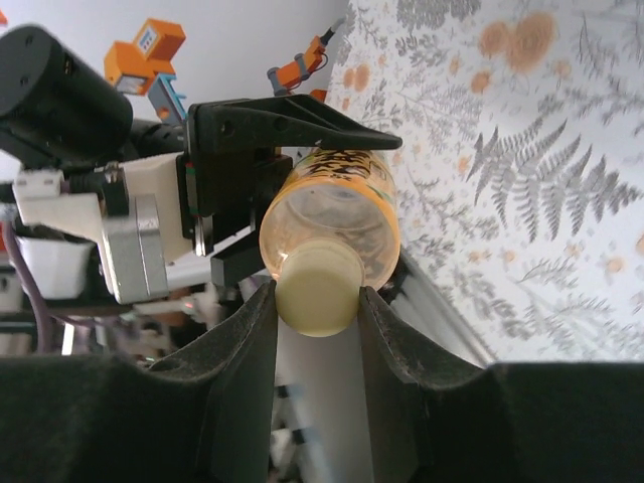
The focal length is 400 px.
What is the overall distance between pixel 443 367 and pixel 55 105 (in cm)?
23.5

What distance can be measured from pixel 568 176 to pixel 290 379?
723mm

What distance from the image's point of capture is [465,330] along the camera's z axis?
1.358 feet

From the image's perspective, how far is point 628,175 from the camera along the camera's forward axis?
27.4 cm

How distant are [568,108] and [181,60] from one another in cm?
56.3

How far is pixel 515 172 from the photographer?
355mm

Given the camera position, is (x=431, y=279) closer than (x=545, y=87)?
No

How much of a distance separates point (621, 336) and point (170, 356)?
0.32 metres

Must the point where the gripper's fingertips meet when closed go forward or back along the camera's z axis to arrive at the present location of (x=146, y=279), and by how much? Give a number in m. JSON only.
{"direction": "forward", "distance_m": 0.031}

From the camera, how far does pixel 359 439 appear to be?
613mm

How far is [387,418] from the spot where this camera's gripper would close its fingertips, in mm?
68

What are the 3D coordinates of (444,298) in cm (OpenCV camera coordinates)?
(13.4, 6.5, 44.1)

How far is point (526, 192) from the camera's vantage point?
0.35 metres

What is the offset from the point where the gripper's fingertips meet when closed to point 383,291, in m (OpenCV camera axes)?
(0.081, 0.048, 0.372)

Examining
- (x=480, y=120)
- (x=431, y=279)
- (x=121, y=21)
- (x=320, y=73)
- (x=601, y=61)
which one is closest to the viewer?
(x=601, y=61)

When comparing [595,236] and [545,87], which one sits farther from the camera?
[545,87]

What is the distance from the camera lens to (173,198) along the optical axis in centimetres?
21.5

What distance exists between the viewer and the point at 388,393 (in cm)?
8.4

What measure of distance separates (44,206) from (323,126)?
0.15 metres

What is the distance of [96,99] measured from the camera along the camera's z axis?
0.23 metres

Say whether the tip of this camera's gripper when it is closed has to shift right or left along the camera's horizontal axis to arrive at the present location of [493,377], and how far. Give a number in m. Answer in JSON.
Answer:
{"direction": "right", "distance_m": 0.019}

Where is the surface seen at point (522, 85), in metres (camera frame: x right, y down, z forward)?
(0.176, -0.137, 0.347)

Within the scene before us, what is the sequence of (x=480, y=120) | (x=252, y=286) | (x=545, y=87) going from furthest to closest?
(x=252, y=286)
(x=480, y=120)
(x=545, y=87)

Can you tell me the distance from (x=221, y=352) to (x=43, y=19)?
2.184 ft

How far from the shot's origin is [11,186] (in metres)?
0.16

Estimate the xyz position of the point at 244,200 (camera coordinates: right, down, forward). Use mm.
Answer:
(-51, -25, 251)

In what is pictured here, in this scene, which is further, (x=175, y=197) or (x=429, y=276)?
(x=429, y=276)
